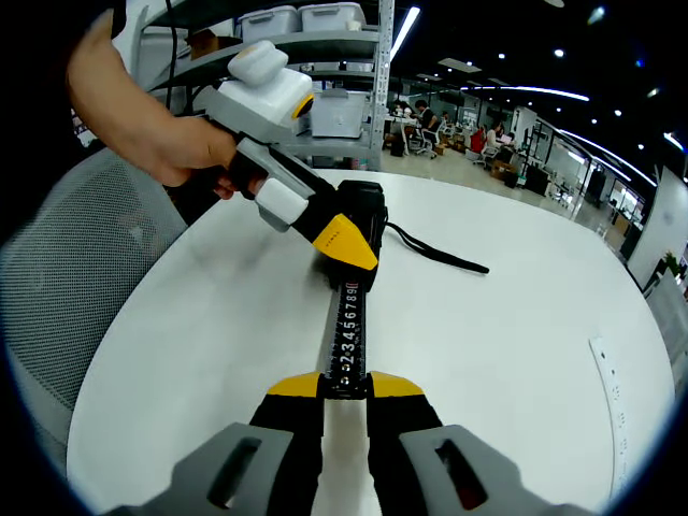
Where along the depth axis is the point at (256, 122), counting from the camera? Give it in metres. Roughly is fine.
0.14 metres from the camera.

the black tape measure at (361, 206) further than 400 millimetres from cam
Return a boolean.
False

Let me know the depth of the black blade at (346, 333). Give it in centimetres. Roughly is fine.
14 centimetres.

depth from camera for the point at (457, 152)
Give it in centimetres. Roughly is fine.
The camera is 456 centimetres from the point at (457, 152).

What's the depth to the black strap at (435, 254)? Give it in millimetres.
It's about 252 millimetres away.

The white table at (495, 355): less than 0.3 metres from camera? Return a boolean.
True

